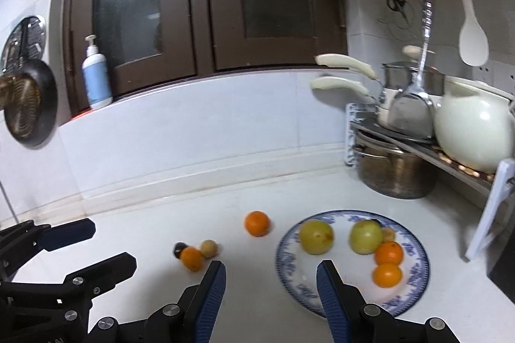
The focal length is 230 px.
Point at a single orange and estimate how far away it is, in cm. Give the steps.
Pixel: (257, 223)
Endpoints: (247, 213), (267, 234)
Span in the image = sqrt((267 - 247)^2 + (234 - 213)^2) = 29 px
Actual span ≈ 4.4 cm
Distance = focal length * actual span / span in the image = 230 * 4.4 / 29 = 34.9 cm
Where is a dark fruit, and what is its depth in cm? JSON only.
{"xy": [179, 248], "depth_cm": 31.9}
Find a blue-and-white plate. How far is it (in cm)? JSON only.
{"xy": [305, 283], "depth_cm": 26.9}
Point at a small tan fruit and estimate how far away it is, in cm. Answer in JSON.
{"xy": [208, 248], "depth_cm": 31.9}
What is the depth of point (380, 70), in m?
0.472
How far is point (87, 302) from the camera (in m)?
0.092
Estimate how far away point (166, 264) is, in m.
0.321
